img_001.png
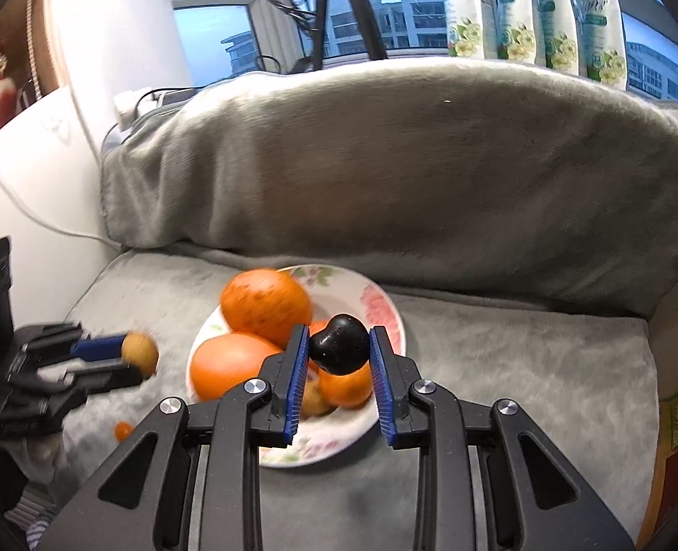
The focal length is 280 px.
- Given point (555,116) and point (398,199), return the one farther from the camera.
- point (398,199)
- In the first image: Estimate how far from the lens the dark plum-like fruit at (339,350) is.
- 11.4 centimeters
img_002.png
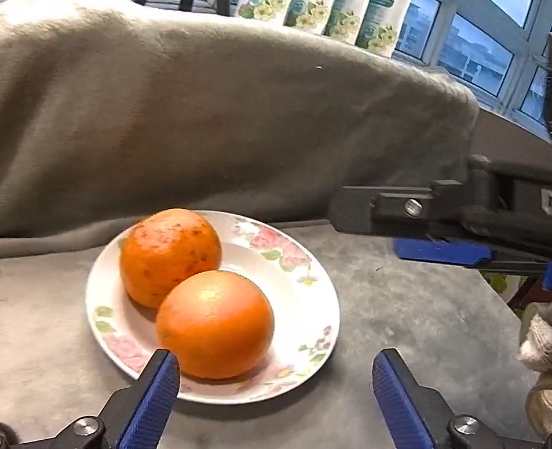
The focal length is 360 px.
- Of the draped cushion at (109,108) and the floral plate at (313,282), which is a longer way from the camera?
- the floral plate
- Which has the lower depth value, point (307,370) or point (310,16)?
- point (307,370)
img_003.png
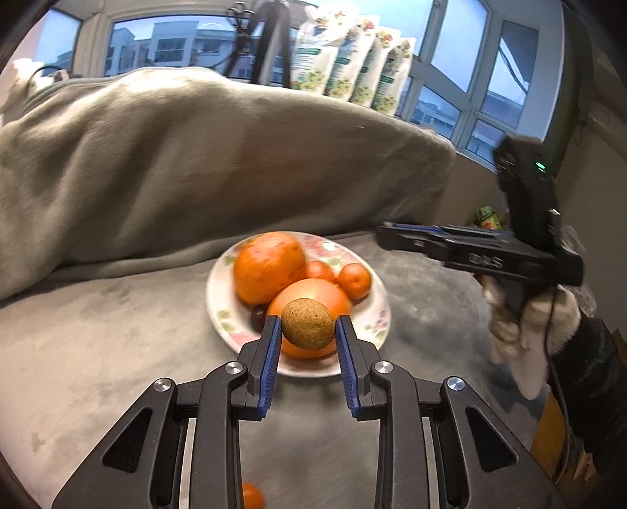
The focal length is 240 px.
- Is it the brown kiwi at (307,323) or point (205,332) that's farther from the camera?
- point (205,332)
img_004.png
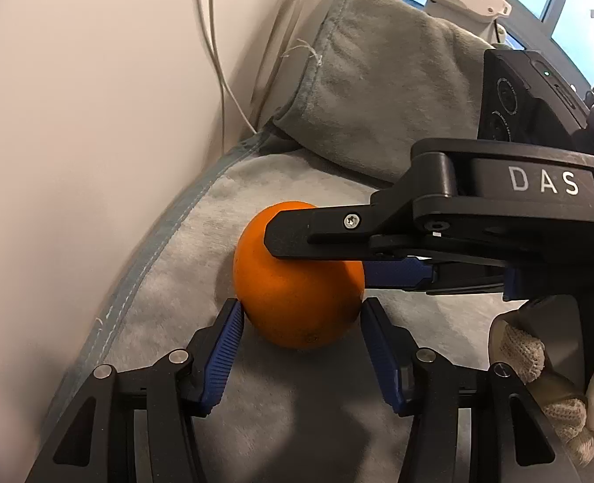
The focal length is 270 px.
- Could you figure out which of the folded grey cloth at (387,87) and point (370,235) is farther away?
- the folded grey cloth at (387,87)
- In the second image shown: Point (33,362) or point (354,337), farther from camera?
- point (354,337)
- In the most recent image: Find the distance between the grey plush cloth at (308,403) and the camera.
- 11.8 centimeters
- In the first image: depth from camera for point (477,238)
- 19.9 centimeters
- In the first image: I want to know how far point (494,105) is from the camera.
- 12.6 centimeters
